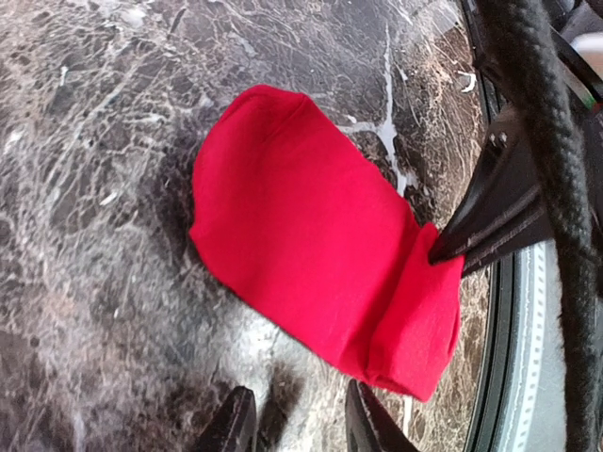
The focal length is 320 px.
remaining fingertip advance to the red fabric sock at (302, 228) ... 4.2 centimetres
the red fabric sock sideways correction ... 0.1 centimetres to the right
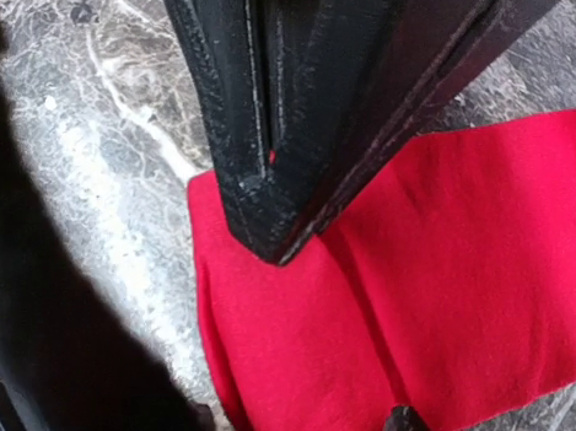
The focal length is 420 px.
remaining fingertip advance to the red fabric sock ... 3.7 centimetres
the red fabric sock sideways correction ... 4.9 centimetres to the right
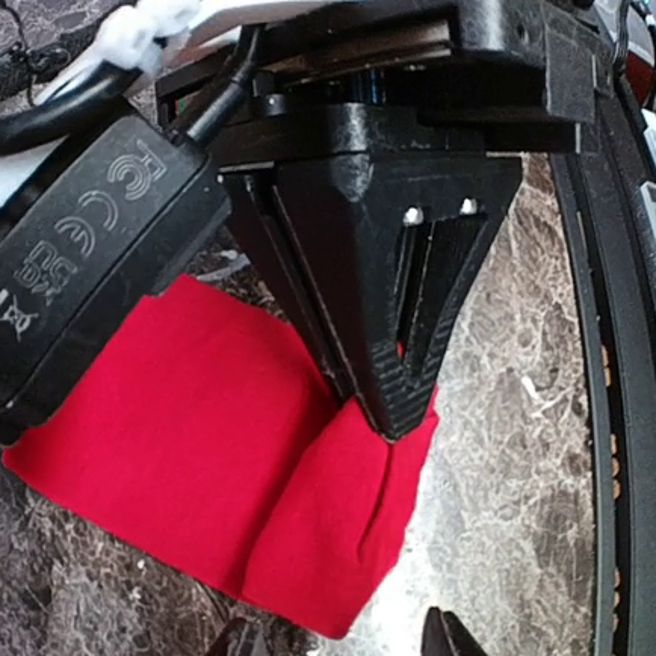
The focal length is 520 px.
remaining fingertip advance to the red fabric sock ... 5.9 centimetres
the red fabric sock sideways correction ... 3.9 centimetres to the left
